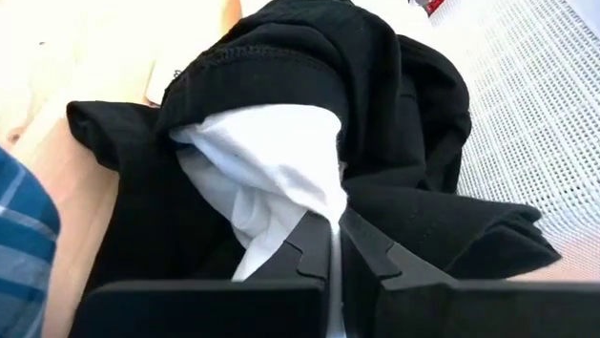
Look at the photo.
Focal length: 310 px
Give an estimate of the distance between the surface at column 295, row 149 and the surface at column 288, row 52.
a) 0.065 m b) 0.040 m c) 0.107 m
b)
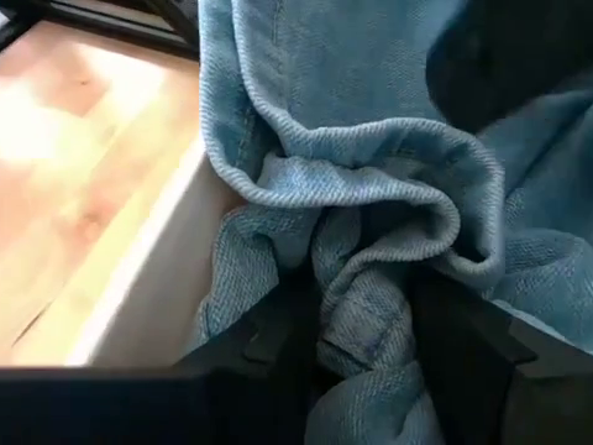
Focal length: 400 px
Give an estimate of the distance between the surface at column 110, row 221 and the surface at column 57, row 114.
a) 0.099 m b) 0.040 m c) 0.063 m d) 0.154 m
d)
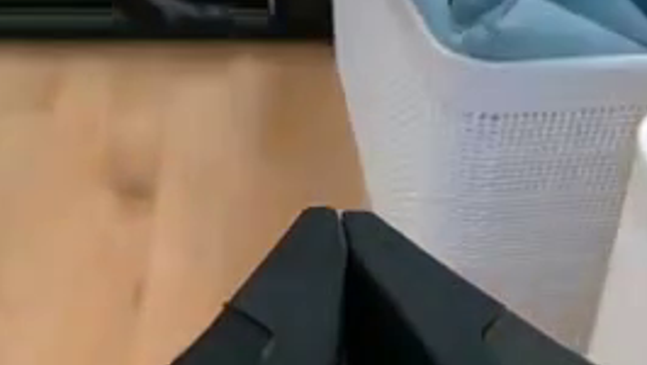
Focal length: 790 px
Give an estimate of the distance between the surface at column 59, row 264 and the surface at column 147, row 139.
a) 0.136 m b) 0.085 m c) 0.053 m
a)
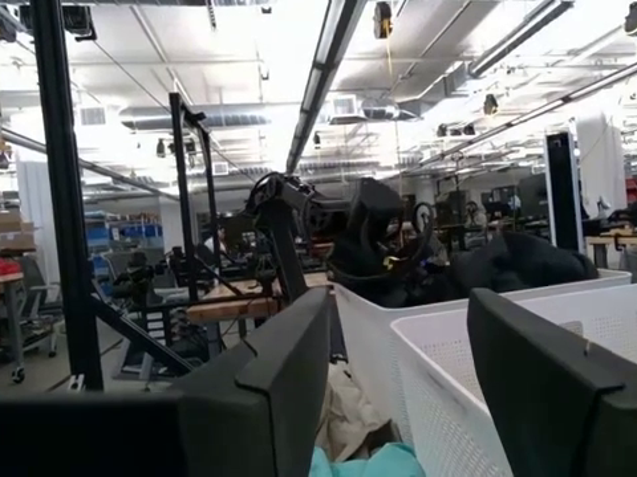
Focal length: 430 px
Give an estimate of the distance between the surface at column 616, row 337 and the surface at column 335, row 241.
a) 0.632 m b) 1.131 m c) 0.353 m d) 2.025 m
c)
